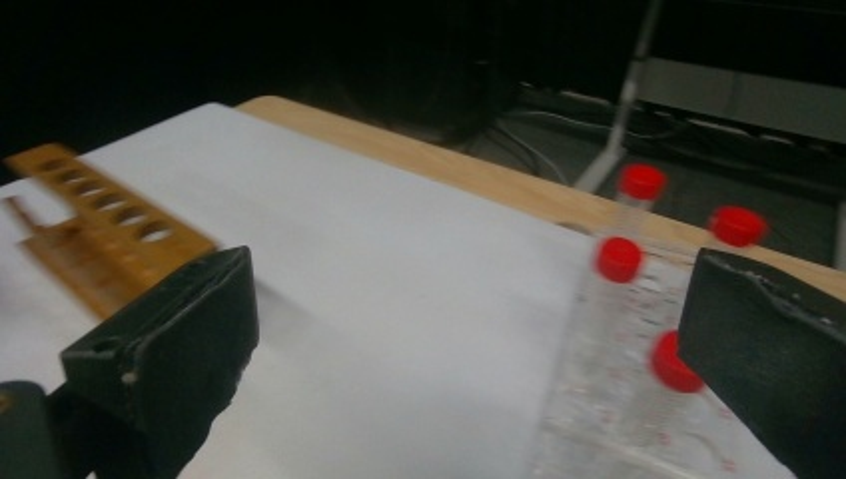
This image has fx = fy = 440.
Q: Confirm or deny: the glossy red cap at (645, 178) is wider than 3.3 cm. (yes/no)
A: no
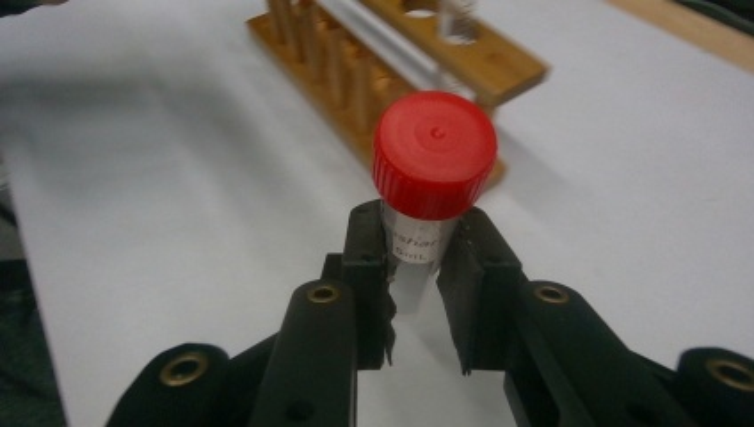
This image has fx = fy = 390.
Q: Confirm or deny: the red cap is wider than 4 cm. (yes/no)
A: no
